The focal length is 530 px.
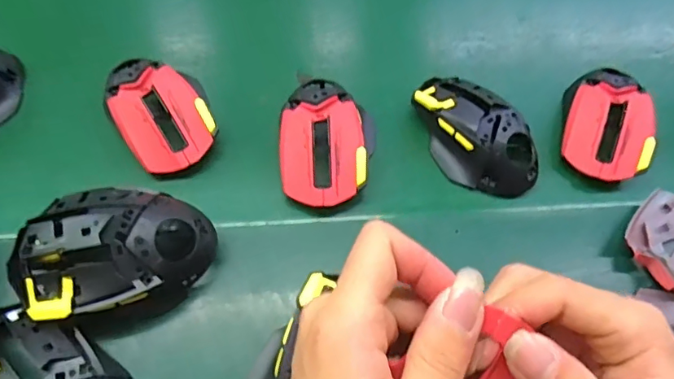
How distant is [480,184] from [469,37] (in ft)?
2.880

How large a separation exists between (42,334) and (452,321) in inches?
9.75

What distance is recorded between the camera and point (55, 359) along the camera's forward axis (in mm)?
301

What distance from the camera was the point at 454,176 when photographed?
409 mm

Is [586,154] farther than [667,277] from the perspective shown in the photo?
Yes

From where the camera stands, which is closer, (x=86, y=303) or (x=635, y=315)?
(x=635, y=315)

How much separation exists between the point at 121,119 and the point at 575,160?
34.5 centimetres

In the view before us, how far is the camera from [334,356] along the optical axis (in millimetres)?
184

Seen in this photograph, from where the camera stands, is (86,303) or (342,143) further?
(342,143)

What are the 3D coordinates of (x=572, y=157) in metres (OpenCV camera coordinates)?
(0.183, -0.025, 0.412)

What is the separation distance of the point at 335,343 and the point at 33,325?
0.224 m

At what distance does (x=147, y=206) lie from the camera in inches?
12.84

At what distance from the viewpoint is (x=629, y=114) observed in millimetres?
408

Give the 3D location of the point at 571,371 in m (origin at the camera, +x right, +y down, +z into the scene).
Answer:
(0.089, 0.069, 0.202)

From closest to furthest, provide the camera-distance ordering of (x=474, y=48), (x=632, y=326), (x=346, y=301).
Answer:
1. (x=346, y=301)
2. (x=632, y=326)
3. (x=474, y=48)

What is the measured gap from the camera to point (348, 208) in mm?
405

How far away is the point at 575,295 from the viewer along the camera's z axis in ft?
0.686

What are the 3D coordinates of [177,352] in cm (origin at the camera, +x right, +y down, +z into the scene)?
(-10.1, 10.3, 33.6)

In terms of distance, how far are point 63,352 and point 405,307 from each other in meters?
0.211

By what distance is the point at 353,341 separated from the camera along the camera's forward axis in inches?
7.26

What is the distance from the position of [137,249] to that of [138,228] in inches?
0.48

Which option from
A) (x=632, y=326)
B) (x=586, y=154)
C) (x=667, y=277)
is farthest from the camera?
(x=586, y=154)

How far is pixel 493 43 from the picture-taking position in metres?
1.176
